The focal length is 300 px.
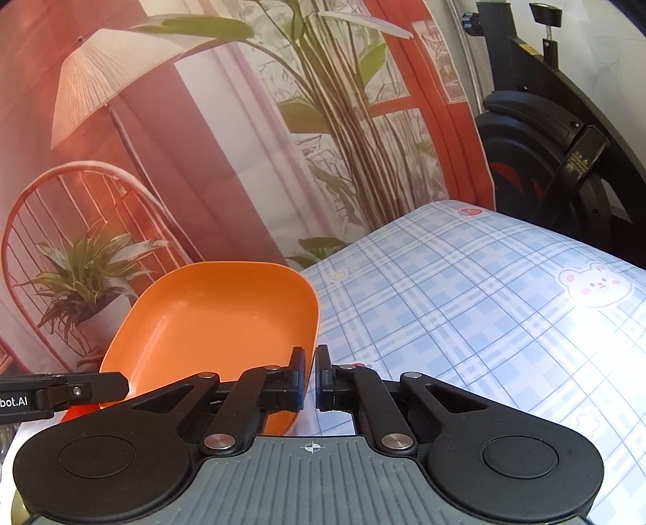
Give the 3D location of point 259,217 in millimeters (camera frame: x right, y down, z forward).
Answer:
(-75, -94, 434)

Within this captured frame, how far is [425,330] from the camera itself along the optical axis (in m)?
0.193

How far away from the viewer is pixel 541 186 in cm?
41.9

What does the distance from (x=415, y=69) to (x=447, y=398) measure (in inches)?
18.29

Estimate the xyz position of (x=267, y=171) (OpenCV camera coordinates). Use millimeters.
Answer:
(-60, -154, 403)

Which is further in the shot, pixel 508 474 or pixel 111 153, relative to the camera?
pixel 111 153

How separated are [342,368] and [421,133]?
1.367 feet

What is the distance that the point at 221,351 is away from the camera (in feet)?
0.632

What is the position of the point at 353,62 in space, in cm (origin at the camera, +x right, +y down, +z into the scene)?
(6.1, -30.7, 33.9)

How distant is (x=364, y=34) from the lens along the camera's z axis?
1.046 feet

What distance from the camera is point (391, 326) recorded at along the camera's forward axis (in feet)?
0.694

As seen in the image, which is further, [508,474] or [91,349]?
[91,349]

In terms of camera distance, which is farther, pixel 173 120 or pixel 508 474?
pixel 173 120

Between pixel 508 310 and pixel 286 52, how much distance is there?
1.310ft

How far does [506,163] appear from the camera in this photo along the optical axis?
48.5 centimetres

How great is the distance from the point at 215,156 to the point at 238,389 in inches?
14.85

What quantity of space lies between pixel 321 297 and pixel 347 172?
223 mm

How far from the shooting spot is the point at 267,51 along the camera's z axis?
31.7cm

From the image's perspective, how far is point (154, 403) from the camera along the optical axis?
7.1cm

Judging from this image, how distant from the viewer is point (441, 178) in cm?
42.8

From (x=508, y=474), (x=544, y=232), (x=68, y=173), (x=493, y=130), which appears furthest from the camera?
(x=493, y=130)

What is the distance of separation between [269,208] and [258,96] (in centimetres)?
16.5

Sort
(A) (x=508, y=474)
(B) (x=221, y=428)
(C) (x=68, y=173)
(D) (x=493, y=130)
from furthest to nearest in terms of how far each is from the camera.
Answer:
(D) (x=493, y=130)
(C) (x=68, y=173)
(B) (x=221, y=428)
(A) (x=508, y=474)
